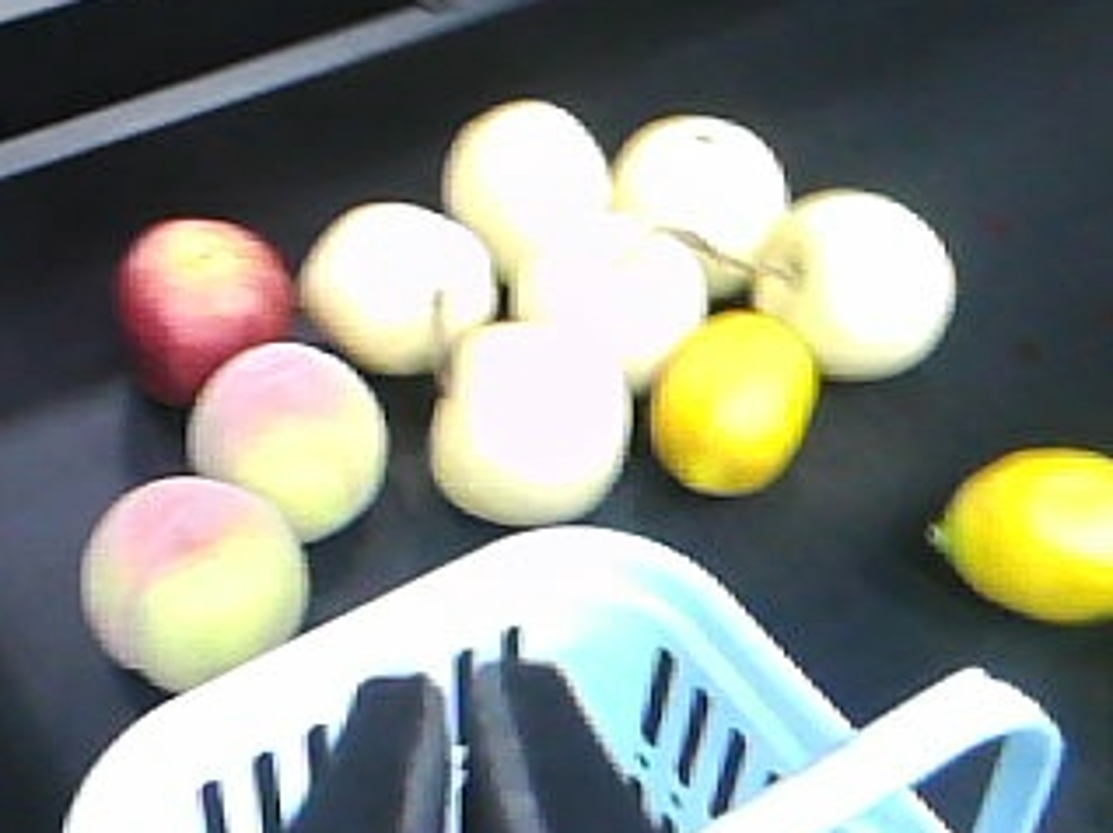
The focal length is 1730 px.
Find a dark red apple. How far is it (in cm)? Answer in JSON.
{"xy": [201, 285], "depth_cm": 71.1}
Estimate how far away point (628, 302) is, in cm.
72.2
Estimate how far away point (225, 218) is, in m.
0.837
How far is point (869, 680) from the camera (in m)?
0.657
